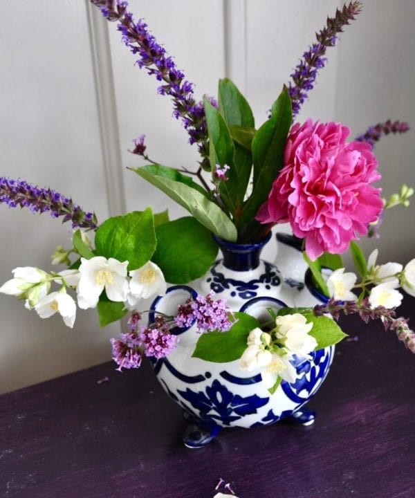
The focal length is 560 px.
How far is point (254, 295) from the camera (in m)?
0.541
